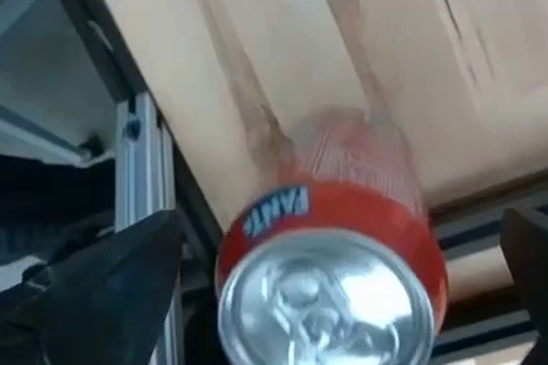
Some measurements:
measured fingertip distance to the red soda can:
1.4 centimeters
